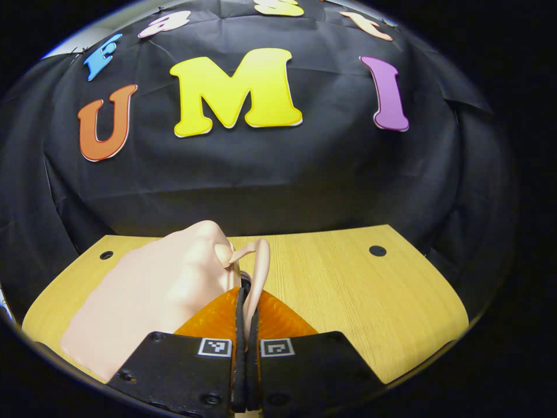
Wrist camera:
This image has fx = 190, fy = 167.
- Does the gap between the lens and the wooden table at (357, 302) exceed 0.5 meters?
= No.
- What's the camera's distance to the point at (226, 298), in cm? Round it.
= 12
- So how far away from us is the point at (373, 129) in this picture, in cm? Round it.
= 42
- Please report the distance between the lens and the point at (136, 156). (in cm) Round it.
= 39
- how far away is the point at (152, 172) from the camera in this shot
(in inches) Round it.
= 16
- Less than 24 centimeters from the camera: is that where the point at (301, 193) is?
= No.
